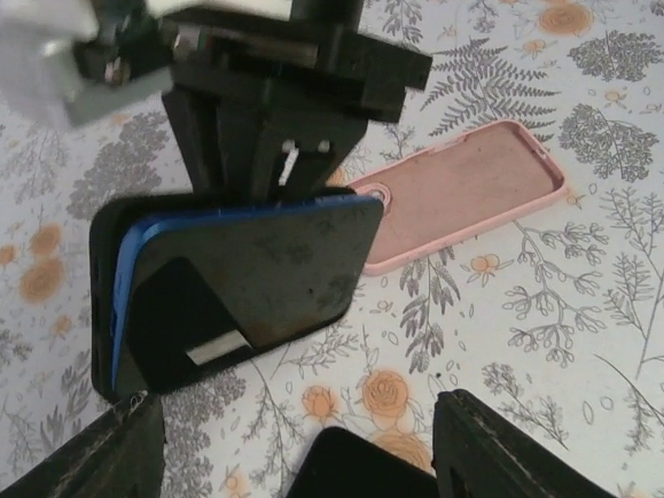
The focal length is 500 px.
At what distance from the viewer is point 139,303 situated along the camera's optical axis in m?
0.155

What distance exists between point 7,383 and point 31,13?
31.2cm

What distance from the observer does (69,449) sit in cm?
6.7

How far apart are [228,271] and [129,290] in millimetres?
40

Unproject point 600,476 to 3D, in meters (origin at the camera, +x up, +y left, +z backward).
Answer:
(-0.113, -0.132, -0.259)

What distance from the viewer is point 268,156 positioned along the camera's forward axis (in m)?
0.172

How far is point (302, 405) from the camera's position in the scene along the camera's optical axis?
0.299 m

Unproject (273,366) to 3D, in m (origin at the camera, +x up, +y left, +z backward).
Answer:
(-0.074, 0.038, -0.314)

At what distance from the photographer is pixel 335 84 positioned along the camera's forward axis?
163 millimetres

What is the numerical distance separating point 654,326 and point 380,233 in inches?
6.53

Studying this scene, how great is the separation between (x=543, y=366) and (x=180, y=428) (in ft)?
0.714

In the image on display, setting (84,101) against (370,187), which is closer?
(84,101)

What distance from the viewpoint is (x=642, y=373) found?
0.922ft

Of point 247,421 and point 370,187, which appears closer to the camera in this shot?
point 247,421

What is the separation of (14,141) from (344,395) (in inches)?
16.98

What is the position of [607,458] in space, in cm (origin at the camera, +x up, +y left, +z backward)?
(-10.5, -13.8, -26.3)

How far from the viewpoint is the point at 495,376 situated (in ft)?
0.956

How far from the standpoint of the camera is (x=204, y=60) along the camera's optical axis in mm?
167

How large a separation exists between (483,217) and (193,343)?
0.226m

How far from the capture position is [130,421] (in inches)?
3.03

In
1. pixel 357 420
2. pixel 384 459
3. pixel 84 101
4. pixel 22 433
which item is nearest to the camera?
pixel 84 101

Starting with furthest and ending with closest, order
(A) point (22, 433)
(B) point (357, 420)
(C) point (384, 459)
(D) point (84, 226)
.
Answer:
1. (D) point (84, 226)
2. (A) point (22, 433)
3. (B) point (357, 420)
4. (C) point (384, 459)
